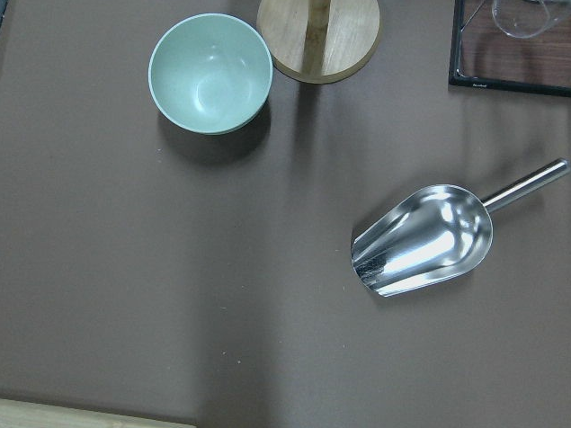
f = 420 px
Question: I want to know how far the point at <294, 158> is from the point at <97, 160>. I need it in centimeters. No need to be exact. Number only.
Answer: 23

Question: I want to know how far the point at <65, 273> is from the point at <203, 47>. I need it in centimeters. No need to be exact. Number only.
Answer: 31

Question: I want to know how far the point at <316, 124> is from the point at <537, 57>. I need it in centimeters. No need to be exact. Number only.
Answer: 27

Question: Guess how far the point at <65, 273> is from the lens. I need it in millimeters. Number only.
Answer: 482

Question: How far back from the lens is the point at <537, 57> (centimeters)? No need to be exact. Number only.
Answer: 48

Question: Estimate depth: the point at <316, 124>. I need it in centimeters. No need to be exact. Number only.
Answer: 49

